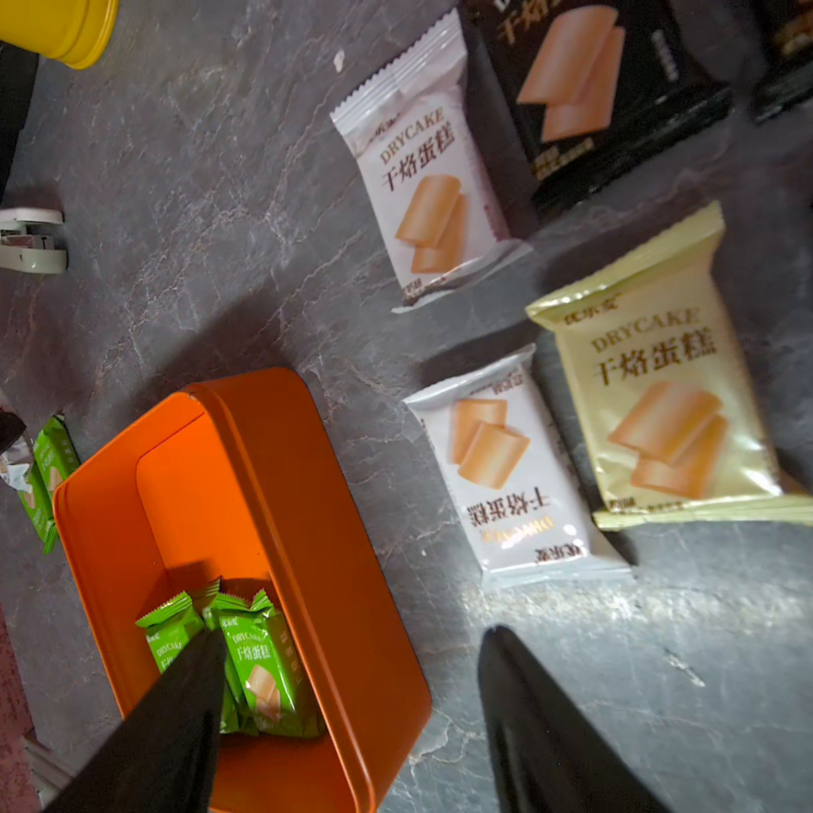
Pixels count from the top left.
Q: how far do I still have to push forward to be even with the pale yellow packet at (669,395)
Report lengths in cm.
A: 5.9 cm
Q: L/R offset to the pale yellow packet at (669,395) from the tips? Report lengths in cm.
A: 9.4 cm to the right
